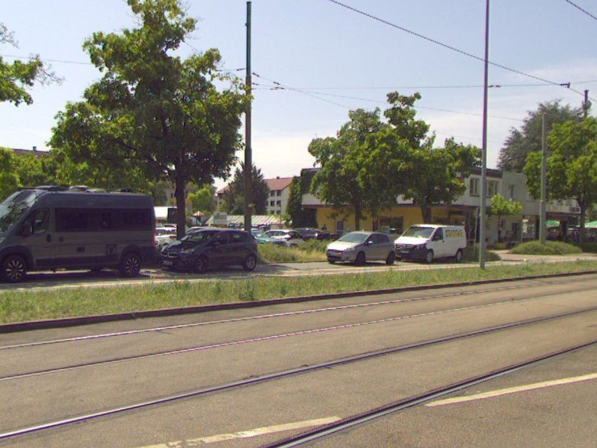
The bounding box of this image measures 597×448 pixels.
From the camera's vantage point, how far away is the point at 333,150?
152 ft

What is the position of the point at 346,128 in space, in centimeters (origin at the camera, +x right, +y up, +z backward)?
(312, 635, -4736)

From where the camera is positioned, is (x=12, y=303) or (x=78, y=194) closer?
(x=12, y=303)

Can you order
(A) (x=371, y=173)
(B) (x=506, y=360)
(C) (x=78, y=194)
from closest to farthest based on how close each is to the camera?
(B) (x=506, y=360), (C) (x=78, y=194), (A) (x=371, y=173)

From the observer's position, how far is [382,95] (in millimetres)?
41352

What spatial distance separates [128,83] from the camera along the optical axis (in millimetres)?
23323

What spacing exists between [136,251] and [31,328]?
11966 mm

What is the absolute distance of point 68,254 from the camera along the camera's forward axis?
1823 centimetres

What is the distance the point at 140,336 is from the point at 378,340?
10.5 ft

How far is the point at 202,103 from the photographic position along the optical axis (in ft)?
76.0

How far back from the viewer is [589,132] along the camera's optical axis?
63.4 meters

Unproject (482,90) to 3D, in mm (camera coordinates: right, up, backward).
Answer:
(6132, 4390, -24332)

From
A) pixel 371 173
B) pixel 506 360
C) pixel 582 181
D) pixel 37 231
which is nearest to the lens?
pixel 506 360

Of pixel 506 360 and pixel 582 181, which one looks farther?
pixel 582 181

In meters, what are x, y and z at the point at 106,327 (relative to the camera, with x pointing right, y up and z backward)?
(-2.71, -1.42, -9.07)

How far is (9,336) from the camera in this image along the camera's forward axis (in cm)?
800

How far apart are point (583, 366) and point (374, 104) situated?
41.4 metres

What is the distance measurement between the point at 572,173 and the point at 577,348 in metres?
54.9

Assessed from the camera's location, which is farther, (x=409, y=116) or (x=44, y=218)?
(x=409, y=116)

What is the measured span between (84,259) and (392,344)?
12048 millimetres

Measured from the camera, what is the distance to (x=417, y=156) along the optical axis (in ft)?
127

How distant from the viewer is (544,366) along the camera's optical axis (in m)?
8.11

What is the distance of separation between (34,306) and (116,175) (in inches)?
1693
